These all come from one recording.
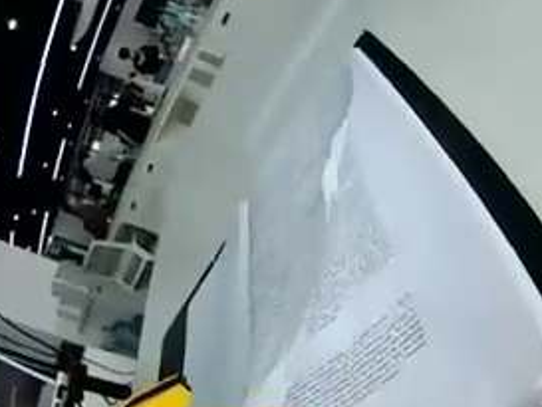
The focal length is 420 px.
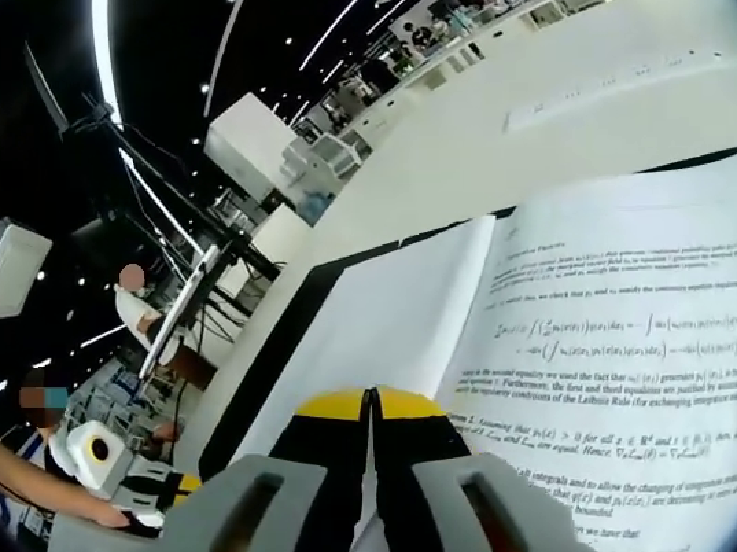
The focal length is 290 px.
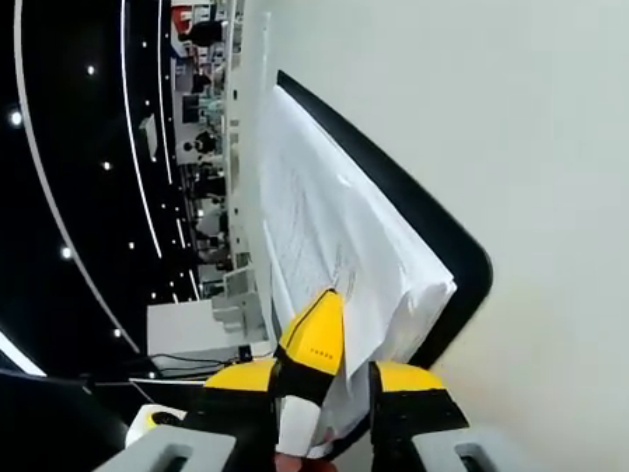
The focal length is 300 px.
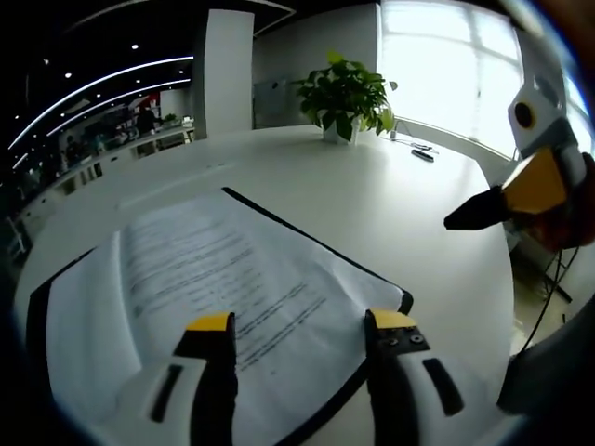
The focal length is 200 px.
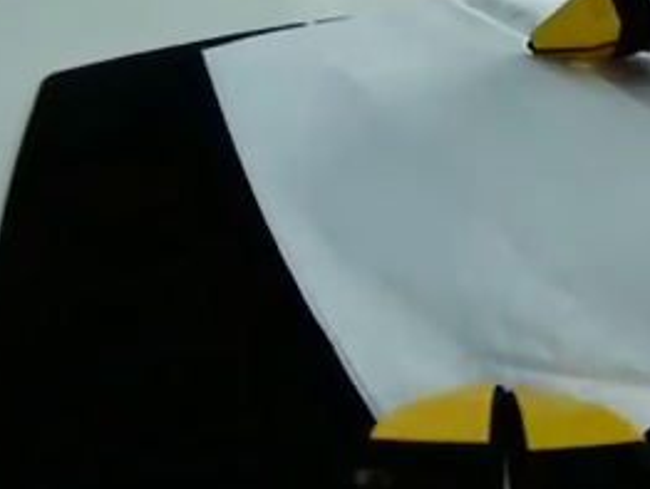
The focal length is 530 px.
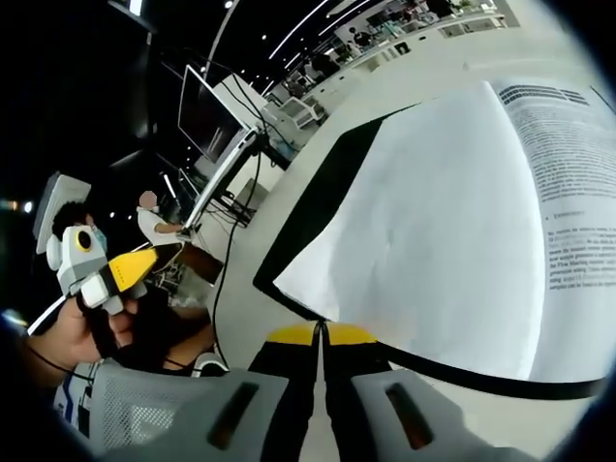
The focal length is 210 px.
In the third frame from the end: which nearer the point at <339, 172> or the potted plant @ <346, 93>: the point at <339, 172>
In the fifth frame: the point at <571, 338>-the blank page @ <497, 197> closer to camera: the point at <571, 338>
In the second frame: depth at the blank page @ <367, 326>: 7.7 inches
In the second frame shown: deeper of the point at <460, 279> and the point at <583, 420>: the point at <460, 279>
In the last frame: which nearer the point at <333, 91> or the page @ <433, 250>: the page @ <433, 250>
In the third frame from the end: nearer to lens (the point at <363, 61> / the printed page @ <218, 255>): the printed page @ <218, 255>
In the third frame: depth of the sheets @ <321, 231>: 7.4 inches
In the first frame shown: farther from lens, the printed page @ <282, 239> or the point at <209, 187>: the point at <209, 187>
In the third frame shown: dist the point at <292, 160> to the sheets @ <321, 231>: 3.5 inches
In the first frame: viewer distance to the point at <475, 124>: 7.2 inches
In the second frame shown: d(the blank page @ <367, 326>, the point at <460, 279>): 3.0 inches
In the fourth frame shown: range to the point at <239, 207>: 9.9 inches
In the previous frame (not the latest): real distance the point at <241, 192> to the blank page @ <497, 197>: 3.8 inches
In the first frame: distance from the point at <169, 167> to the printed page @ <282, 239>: 99.6 inches
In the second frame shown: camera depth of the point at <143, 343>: 65.9 inches
